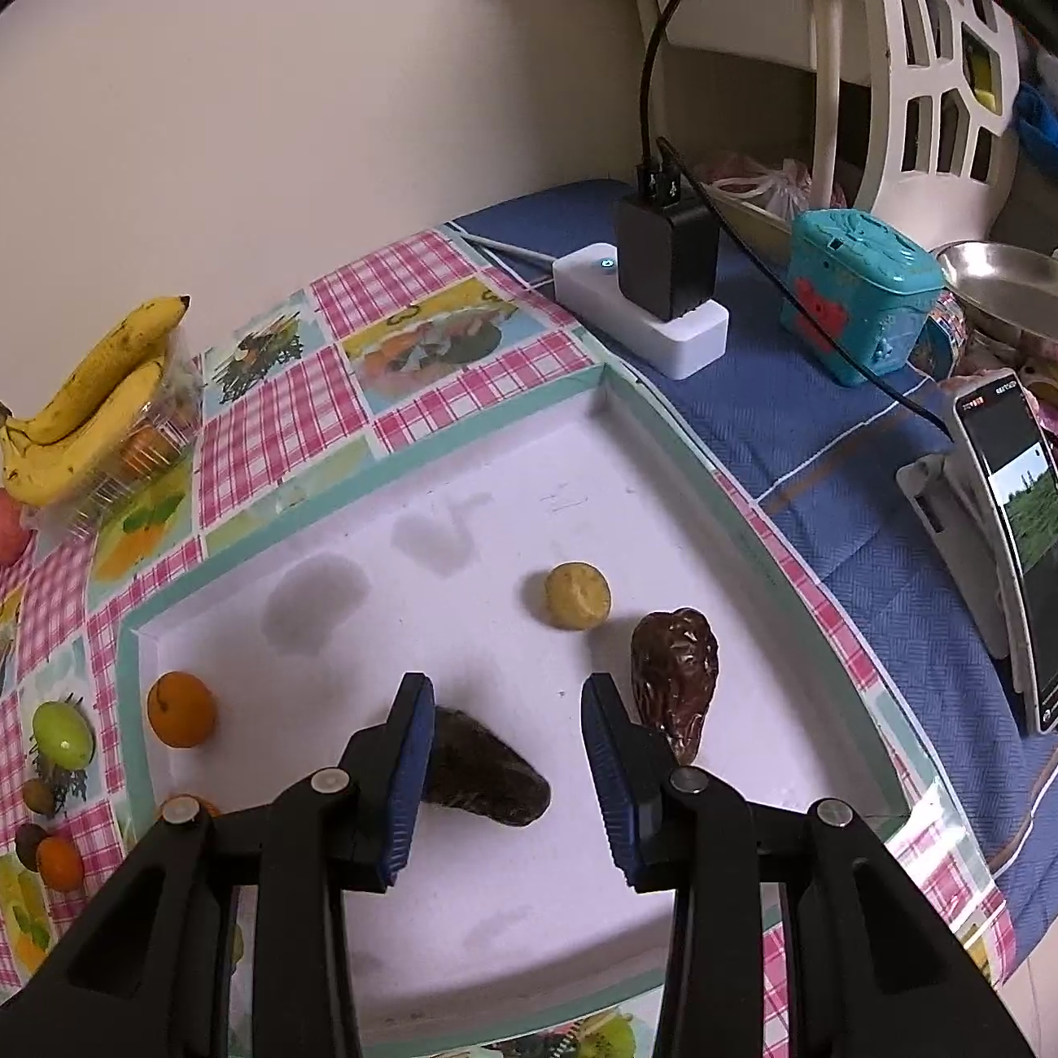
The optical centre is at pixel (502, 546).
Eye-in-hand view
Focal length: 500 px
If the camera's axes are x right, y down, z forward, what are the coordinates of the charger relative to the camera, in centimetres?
(7.8, -14.8, 19.2)
